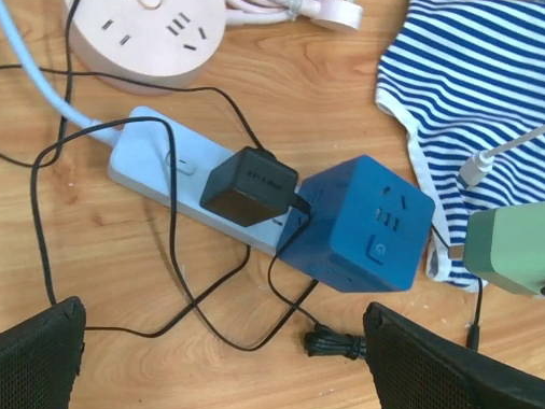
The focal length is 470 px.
If someone accidentally deleted half the image and the white power strip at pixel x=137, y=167 vanished, which half went, left or right?
A: left
B: right

A

Consider two statements: the black plug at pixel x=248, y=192 is to the right of the white power strip, and the black plug is to the left of the white power strip. Which statement holds, the first claim or the second claim?
A: the first claim
B: the second claim

A

